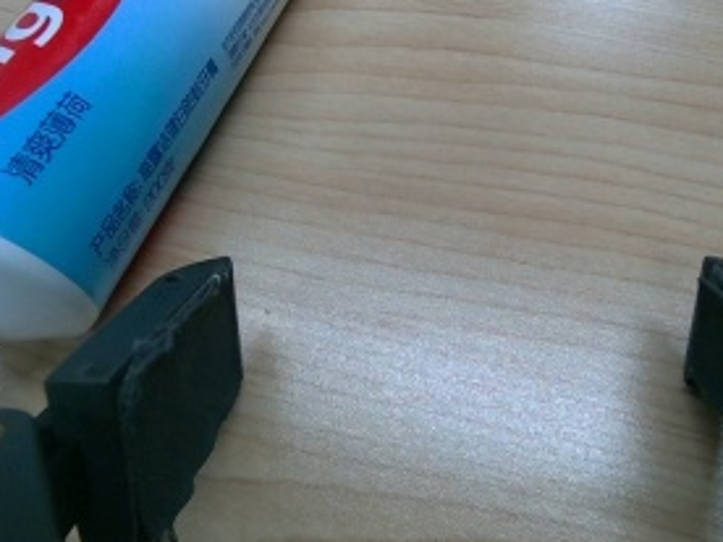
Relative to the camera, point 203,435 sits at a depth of 0.078 metres.
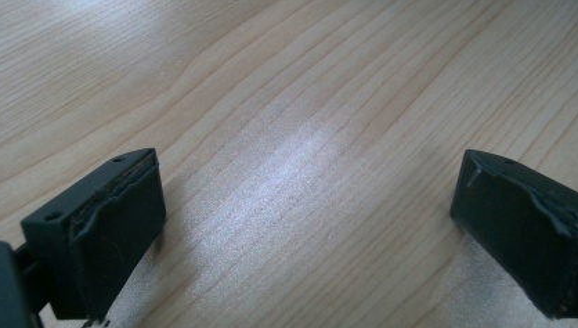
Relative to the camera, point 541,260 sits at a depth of 0.058 metres.
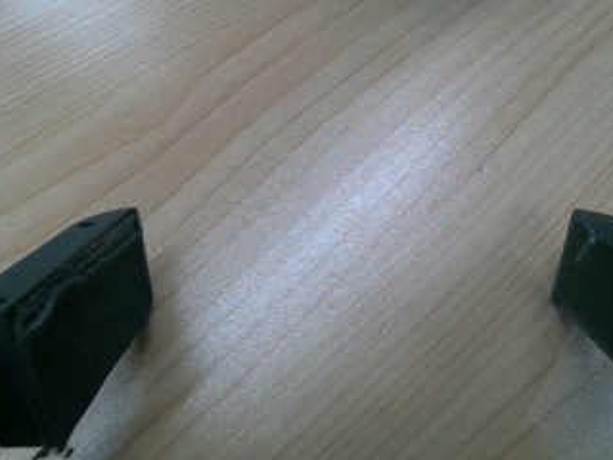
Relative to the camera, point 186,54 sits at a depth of 0.128 metres.
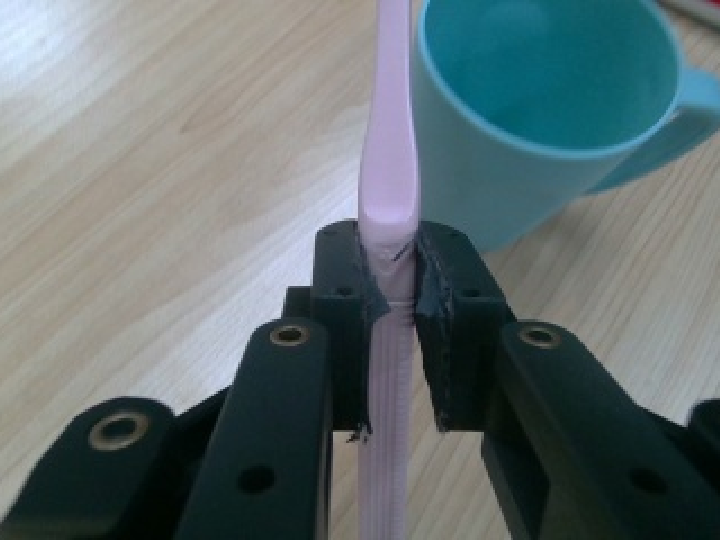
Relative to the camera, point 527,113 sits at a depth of 0.232 metres.
